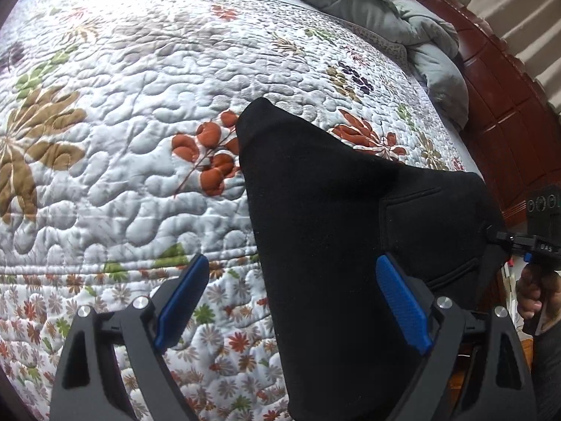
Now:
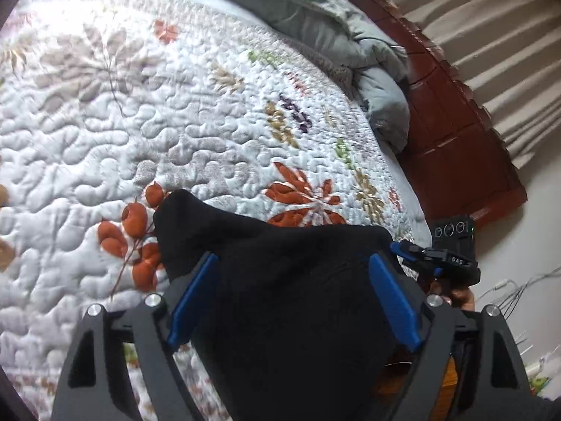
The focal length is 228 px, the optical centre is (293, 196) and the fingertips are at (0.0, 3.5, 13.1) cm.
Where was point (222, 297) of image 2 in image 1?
[295, 194]
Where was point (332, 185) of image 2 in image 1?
[397, 139]
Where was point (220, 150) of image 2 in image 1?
[289, 94]
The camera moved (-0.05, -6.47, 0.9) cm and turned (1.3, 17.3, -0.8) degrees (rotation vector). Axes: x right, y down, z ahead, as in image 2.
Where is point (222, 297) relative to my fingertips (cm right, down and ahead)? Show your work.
In image 1: (295, 194)
Lens distortion: too large to triangulate
Depth: about 14.9 cm
Right of the camera: about -5.2 cm
Down from the camera: about 7.4 cm
From the fingertips = (right, down, depth) - fingertips = (-5.2, 7.4, 14.9) - (0.0, 3.5, 13.1) = (-5.2, 3.9, 1.8) cm
Between the fingers? no
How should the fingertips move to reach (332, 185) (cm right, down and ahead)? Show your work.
In image 1: (397, 139)
Lens distortion: too large to triangulate
Depth: about 35.7 cm
Right of the camera = (x - centre x) * depth / focal length = (332 - 293) * 35.7 / 228 = 6.1 cm
Down from the camera = (y - centre y) * depth / focal length = (185 - 196) * 35.7 / 228 = -1.7 cm
From the fingertips = (right, down, depth) - fingertips = (6.1, -1.7, 35.7) - (0.0, 3.5, 13.1) = (6.1, -5.2, 22.6) cm
Between the fingers? no
